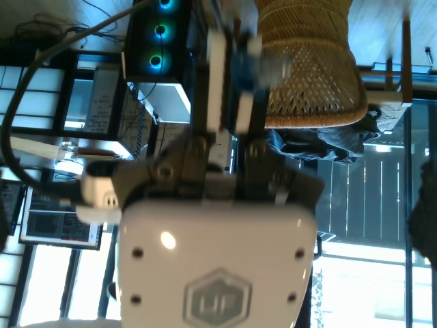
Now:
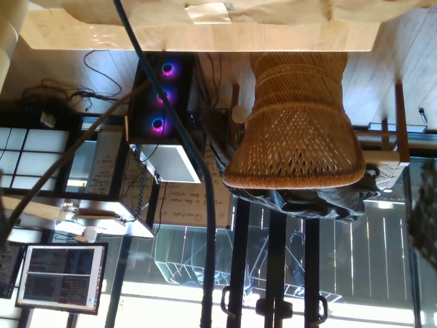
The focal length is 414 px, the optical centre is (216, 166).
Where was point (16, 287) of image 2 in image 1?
[18, 224]
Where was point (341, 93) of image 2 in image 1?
[346, 29]
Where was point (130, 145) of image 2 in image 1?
[128, 84]
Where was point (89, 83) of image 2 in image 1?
[83, 18]
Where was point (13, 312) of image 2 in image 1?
[17, 248]
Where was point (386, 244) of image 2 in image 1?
[382, 187]
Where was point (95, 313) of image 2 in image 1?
[98, 249]
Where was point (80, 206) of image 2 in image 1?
[79, 144]
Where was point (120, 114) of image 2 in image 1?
[116, 51]
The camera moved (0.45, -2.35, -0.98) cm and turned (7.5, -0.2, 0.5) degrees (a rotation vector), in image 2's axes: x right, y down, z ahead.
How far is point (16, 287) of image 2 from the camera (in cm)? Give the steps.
In image 1: (18, 224)
Lens distortion: small
Corrected for the turn = (18, 224) rotated by (-7.5, 0.2, -0.5) degrees = (15, 282)
Shift in y = 282 - 287 = -5 px, too small to triangulate
Depth: about 222.8 cm
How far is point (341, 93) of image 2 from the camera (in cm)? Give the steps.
In image 1: (346, 29)
Lens distortion: small
Corrected for the turn = (346, 29) rotated by (-7.5, 0.2, -0.5) degrees = (342, 86)
Shift in y = 86 - 93 = -7 px, too small to triangulate
Depth: about 172.4 cm
